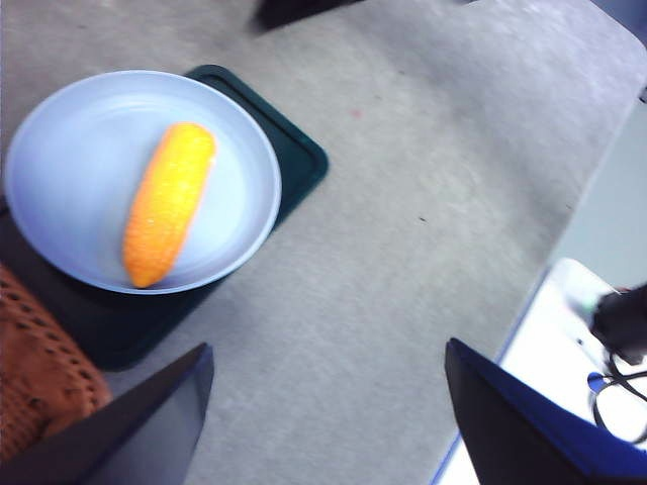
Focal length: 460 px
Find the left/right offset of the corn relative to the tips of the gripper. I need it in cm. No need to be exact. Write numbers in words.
left by twelve centimetres
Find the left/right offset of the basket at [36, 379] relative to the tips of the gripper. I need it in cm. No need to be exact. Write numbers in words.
left by nineteen centimetres
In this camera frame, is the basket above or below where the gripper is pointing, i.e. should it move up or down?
down
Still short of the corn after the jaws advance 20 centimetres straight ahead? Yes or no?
yes
